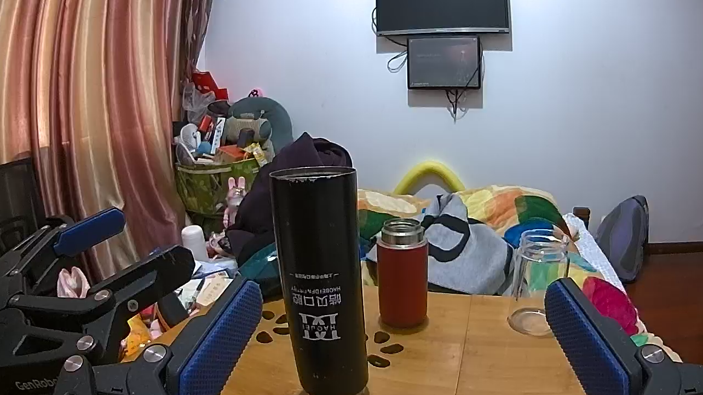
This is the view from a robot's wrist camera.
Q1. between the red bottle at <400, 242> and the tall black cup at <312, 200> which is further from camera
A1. red bottle

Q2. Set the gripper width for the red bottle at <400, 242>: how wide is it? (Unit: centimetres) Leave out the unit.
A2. 5.8

